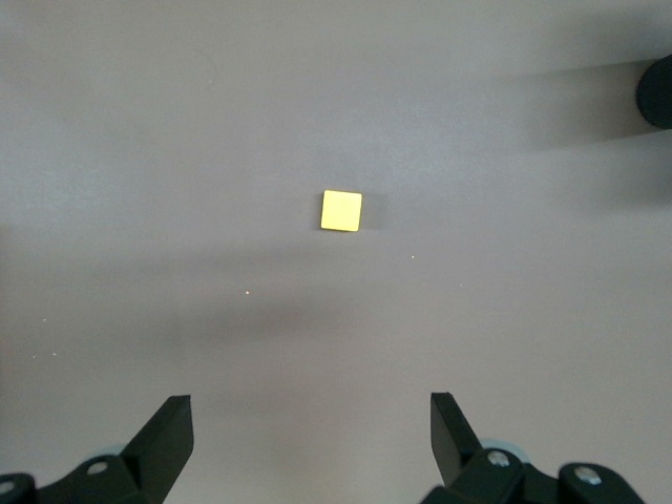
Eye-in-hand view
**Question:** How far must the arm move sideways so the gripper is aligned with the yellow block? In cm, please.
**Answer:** 1.9 cm right

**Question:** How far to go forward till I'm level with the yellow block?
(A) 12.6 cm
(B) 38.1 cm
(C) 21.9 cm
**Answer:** B

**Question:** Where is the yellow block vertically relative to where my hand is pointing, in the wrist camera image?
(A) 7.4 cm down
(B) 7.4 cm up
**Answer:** B

